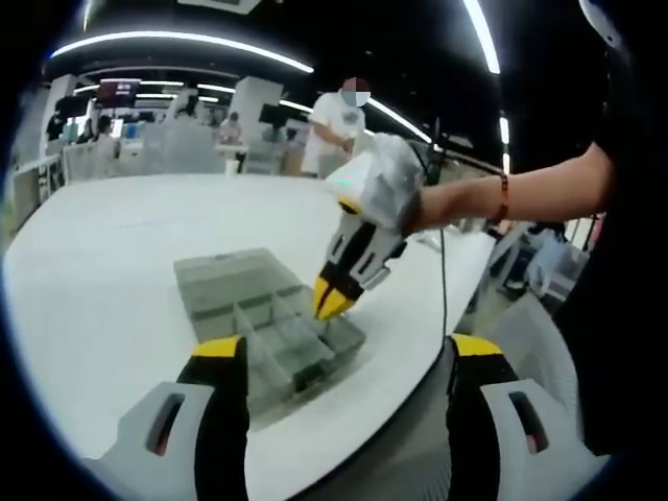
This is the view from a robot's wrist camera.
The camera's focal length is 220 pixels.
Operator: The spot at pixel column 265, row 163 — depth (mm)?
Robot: 2941 mm.
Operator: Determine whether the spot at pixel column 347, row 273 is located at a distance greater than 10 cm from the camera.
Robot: Yes.
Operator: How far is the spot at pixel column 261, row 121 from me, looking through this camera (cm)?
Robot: 327.5 cm.
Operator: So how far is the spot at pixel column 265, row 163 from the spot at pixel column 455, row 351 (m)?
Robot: 3.316 m.
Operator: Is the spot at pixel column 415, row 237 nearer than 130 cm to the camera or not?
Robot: Yes.
